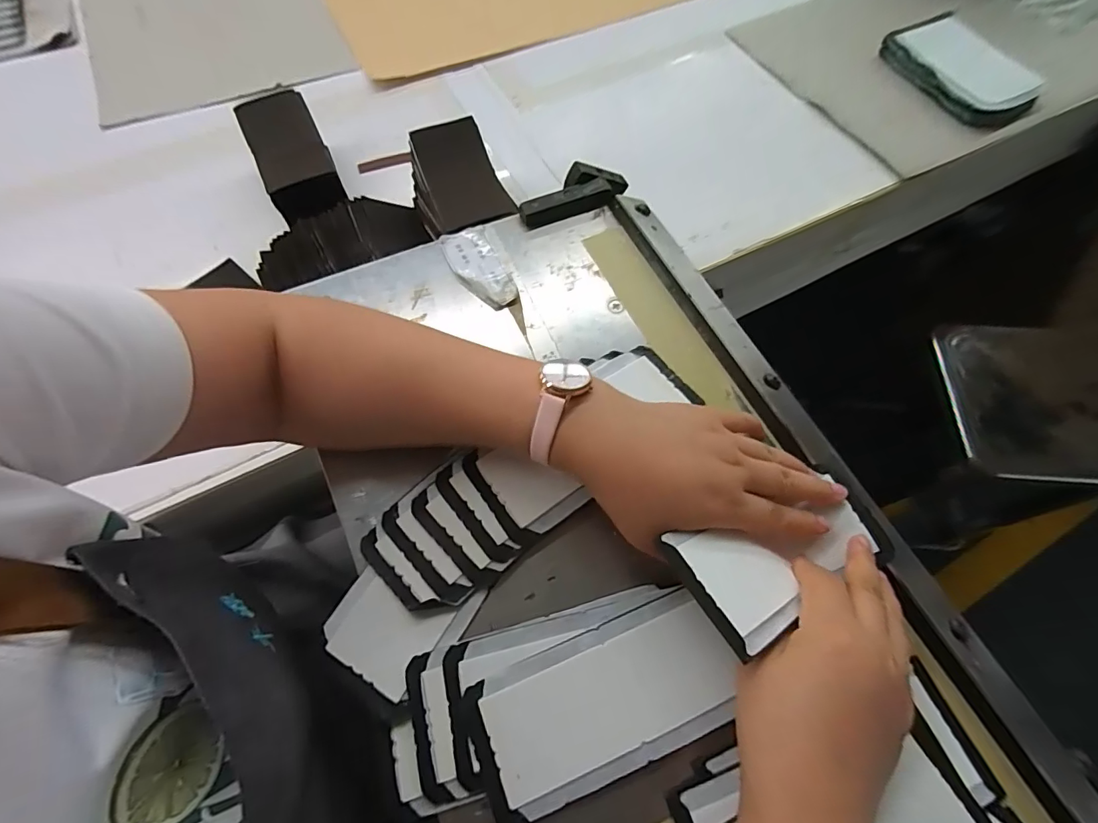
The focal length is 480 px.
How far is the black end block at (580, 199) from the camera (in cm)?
41.7
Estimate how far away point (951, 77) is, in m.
0.658
